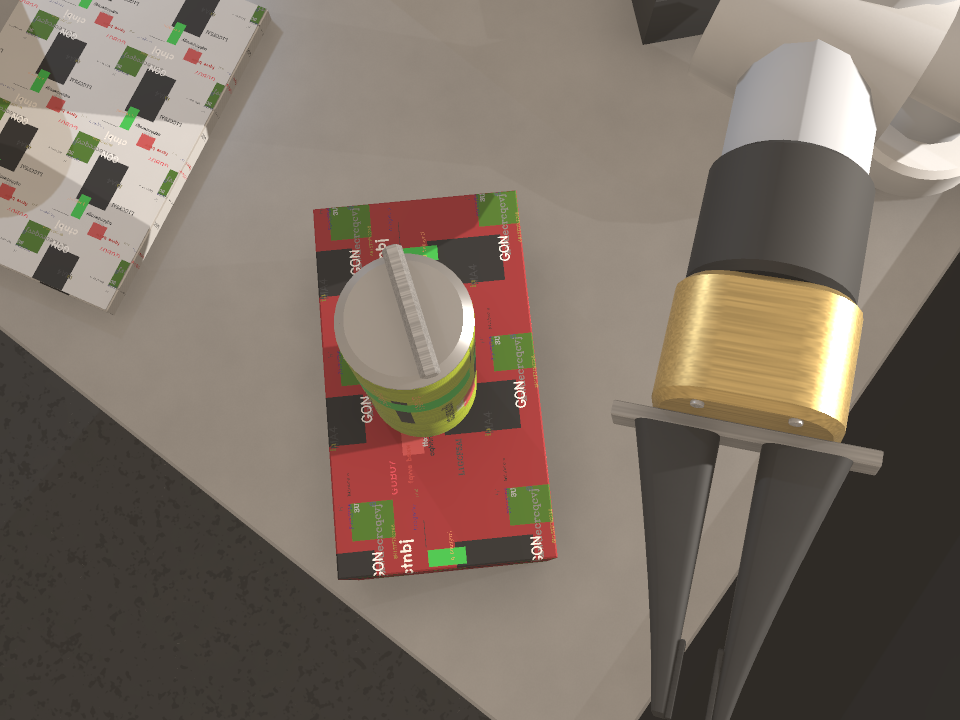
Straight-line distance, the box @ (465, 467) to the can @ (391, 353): 5.5 in.
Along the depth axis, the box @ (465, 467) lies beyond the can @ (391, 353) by 4.9 in.
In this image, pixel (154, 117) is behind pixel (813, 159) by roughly 9.8 in.
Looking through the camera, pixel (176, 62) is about 24.9 in away.
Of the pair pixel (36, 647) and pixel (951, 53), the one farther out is pixel (36, 647).
